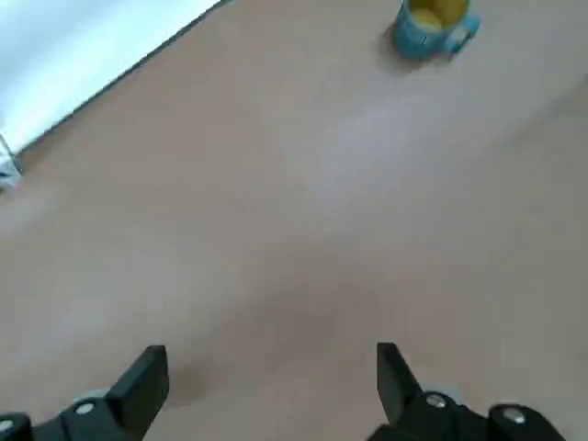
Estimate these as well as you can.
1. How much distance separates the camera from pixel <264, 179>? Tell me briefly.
From where the picture was taken, pixel <264, 179> is about 0.57 m away.
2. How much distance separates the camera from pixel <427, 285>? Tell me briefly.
From where the picture was taken, pixel <427, 285> is about 0.56 m away.
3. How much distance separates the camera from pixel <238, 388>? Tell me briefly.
From where the picture was taken, pixel <238, 388> is about 0.60 m away.
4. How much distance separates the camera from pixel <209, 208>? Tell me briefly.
From where the picture was taken, pixel <209, 208> is about 0.58 m away.
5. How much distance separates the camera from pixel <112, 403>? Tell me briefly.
From where the picture was taken, pixel <112, 403> is about 0.11 m away.
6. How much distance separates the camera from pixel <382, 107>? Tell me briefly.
From where the picture was taken, pixel <382, 107> is about 0.54 m away.
